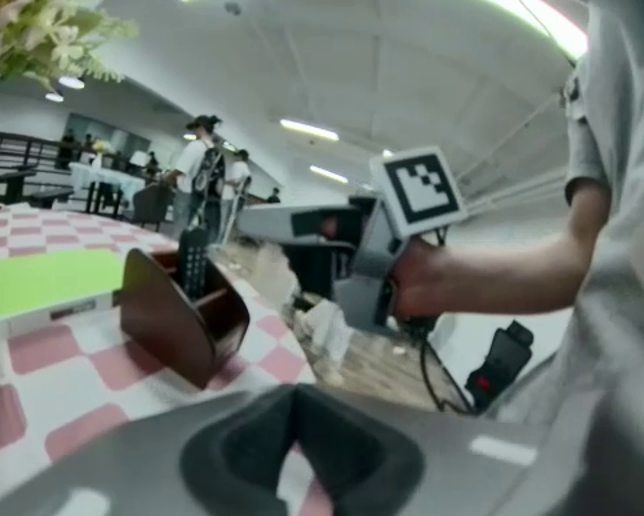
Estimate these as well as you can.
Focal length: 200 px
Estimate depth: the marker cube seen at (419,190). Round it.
Approximately 15 centimeters.
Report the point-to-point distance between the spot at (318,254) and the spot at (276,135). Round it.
624 centimeters
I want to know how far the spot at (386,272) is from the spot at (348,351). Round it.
Around 207 centimeters.
